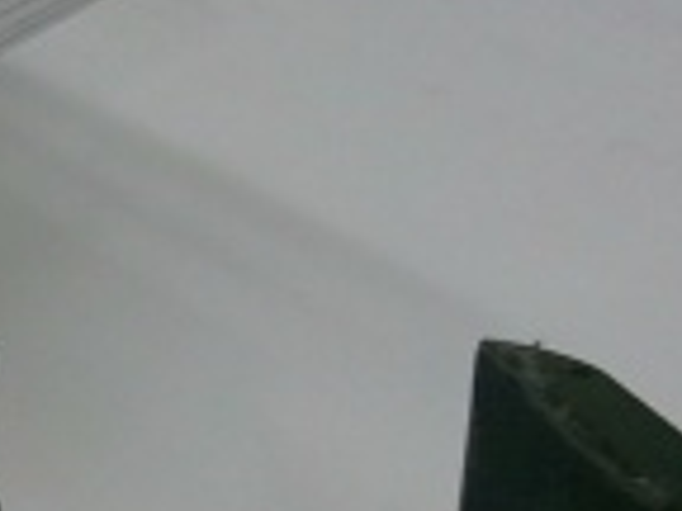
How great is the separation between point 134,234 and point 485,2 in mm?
154

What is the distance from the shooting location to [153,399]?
0.764 feet

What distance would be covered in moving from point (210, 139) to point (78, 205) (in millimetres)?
46

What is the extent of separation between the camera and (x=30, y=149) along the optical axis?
30.1 cm

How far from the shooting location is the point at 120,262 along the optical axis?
266 mm

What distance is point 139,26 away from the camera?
35.1 cm

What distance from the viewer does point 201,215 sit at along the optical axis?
28.1cm

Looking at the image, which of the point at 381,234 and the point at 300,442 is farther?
the point at 381,234

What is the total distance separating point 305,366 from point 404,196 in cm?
6.7

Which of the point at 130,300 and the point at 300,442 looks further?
the point at 130,300

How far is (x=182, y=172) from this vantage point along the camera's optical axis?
0.293m

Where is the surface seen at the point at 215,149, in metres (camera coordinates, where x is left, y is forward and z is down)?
(0.037, 0.302, -0.031)

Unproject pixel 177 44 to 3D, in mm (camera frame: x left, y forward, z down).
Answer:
(55, 342, -69)

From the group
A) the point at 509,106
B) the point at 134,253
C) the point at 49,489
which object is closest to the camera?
the point at 49,489

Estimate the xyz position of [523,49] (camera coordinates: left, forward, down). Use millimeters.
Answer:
(-54, 341, -63)

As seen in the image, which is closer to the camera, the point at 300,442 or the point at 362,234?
the point at 300,442

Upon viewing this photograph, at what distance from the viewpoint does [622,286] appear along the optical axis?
265mm

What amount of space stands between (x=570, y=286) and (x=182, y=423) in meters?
0.101

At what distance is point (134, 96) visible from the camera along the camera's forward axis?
1.054ft

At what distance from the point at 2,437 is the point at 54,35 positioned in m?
0.172

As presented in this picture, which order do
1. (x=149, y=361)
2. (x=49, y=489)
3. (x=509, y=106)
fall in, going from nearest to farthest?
(x=49, y=489), (x=149, y=361), (x=509, y=106)

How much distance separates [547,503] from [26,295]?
19.4 centimetres

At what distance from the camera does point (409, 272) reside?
0.875ft
